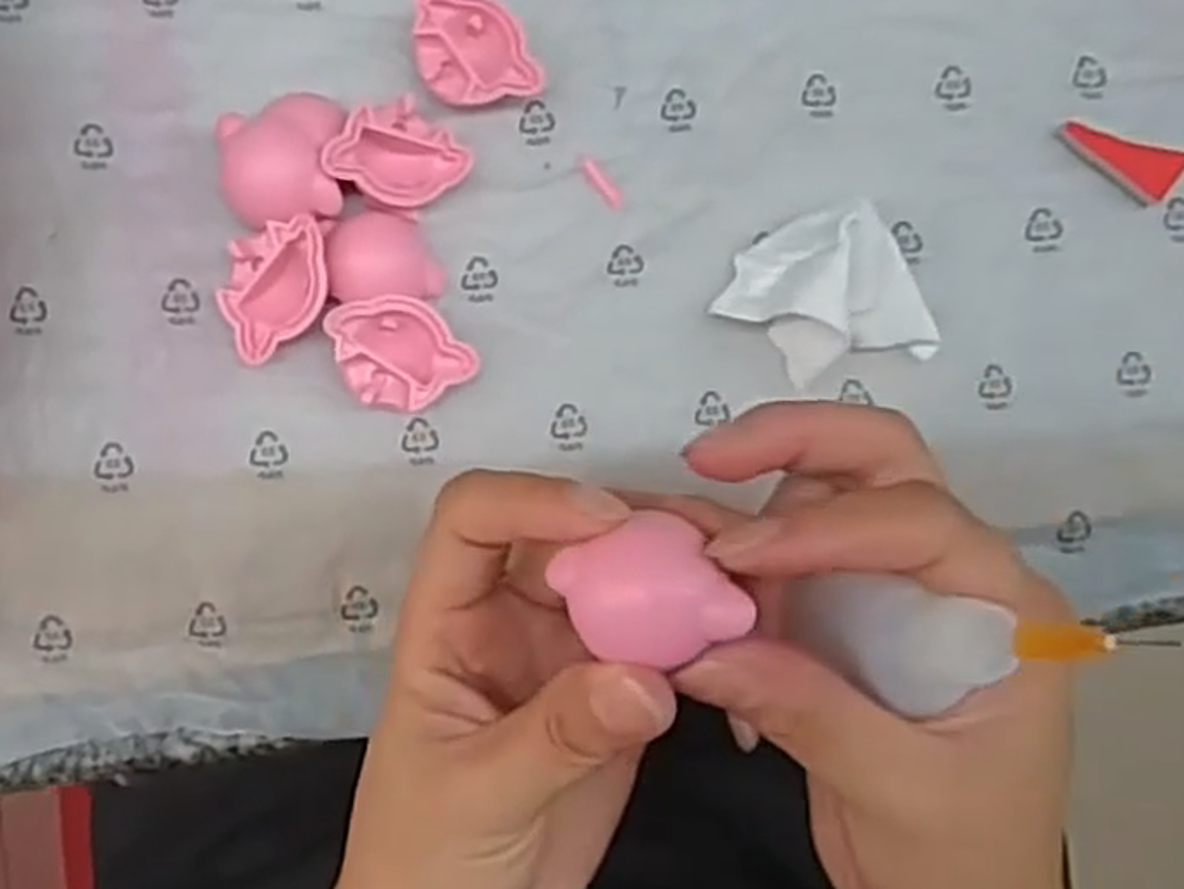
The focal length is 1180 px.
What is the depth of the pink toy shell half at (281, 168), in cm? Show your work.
Endpoints: (284, 96), (284, 220)
Physical span ≈ 3.2 cm
Span in the image = 220 − 96 = 124 px
Distance = focal length × physical span ÷ span in the image = 1180 × 3.2 ÷ 124 = 30.5 cm
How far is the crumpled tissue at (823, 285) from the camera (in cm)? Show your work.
Endpoints: (710, 314), (889, 229)
Physical span ≈ 5.1 cm
Span in the image = √((889 − 710)² + (314 − 229)²) = 198 px
Distance = focal length × physical span ÷ span in the image = 1180 × 5.1 ÷ 198 = 30.4 cm
